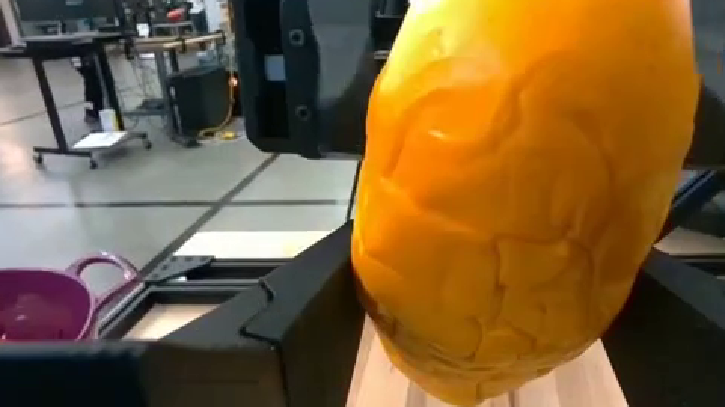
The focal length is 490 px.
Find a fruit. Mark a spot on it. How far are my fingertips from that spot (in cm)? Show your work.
Where the fingertips would meet: at (477, 242), depth ≈ 11.0 cm
Fruit: at (526, 137), depth ≈ 6.3 cm
Forward = object depth - fingertip depth = 6.3 - 11.0 = -4.7 cm
Right of the fingertips ≈ 0.2 cm
Down from the fingertips ≈ -2.1 cm
Total distance = sqrt(forward^2 + right^2 + down^2) = sqrt((-4.7)^2 + 0.2^2 + (-2.1)^2) = 5.2 cm
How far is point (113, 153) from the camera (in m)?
3.837
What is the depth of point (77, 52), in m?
3.372
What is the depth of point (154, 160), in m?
3.618
